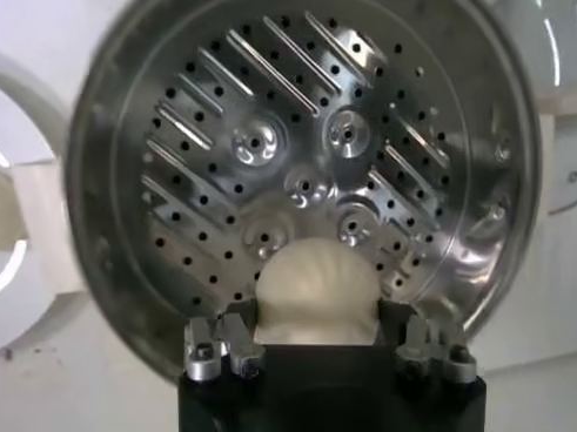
Of the point at (x=520, y=210) and the point at (x=576, y=98), which has the smaller depth?
a) the point at (x=576, y=98)
b) the point at (x=520, y=210)
b
The point at (x=374, y=186) nearer to the lens than the point at (x=115, y=364)?
a) Yes
b) No
a
Which one is closer to the lens, the point at (x=91, y=68) or the point at (x=497, y=298), in this image?
a) the point at (x=91, y=68)
b) the point at (x=497, y=298)
a
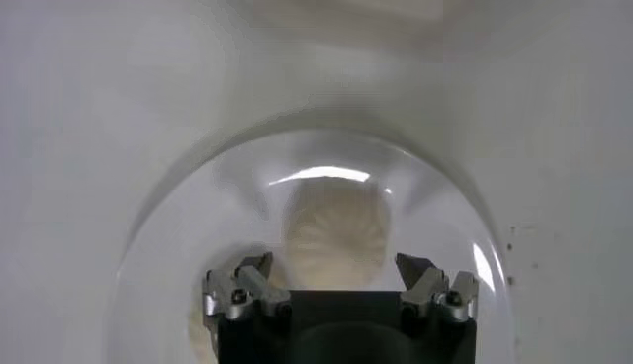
Of the point at (x=585, y=29) and the point at (x=345, y=133), which has the smaller depth?
a) the point at (x=585, y=29)
b) the point at (x=345, y=133)
b
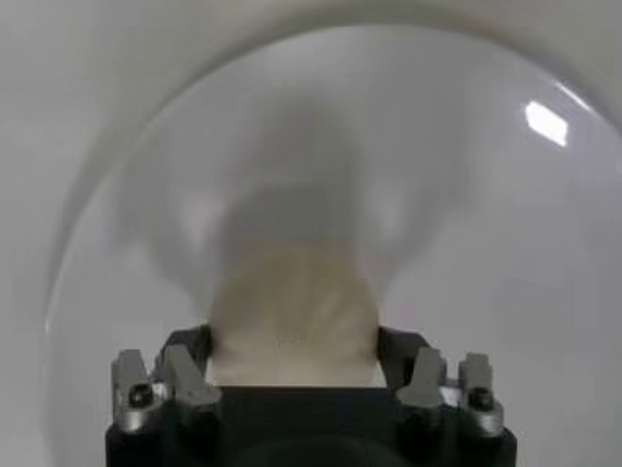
Of the point at (x=166, y=177) and the point at (x=475, y=292), which has the smaller depth?
a) the point at (x=475, y=292)
b) the point at (x=166, y=177)
b
